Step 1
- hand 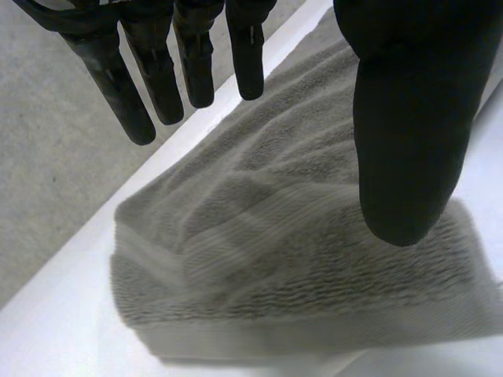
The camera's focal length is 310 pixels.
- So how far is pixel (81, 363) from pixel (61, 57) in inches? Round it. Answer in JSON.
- {"answer_in": 21}
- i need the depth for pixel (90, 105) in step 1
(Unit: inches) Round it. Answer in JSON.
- {"answer_in": 24}
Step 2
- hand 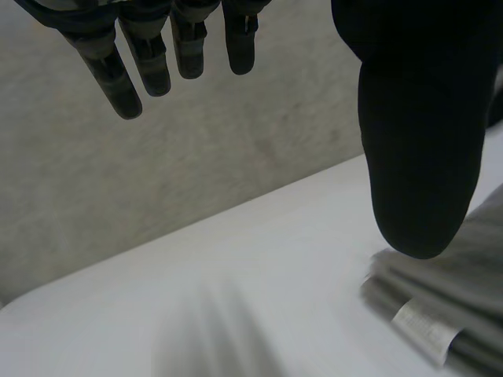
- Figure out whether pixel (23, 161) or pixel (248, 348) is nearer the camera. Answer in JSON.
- {"answer": "pixel (248, 348)"}
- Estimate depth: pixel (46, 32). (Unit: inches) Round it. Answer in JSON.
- {"answer_in": 21}
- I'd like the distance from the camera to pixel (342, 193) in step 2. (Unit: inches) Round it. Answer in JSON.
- {"answer_in": 21}
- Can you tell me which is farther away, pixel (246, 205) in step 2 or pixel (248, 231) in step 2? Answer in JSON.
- {"answer": "pixel (246, 205) in step 2"}
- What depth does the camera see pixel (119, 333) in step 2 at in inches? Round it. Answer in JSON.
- {"answer_in": 14}
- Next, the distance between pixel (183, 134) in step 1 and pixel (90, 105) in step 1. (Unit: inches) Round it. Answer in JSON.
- {"answer_in": 7}
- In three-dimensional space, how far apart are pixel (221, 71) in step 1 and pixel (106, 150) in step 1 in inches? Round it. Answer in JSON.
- {"answer_in": 13}
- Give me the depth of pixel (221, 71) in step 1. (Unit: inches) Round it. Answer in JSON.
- {"answer_in": 30}
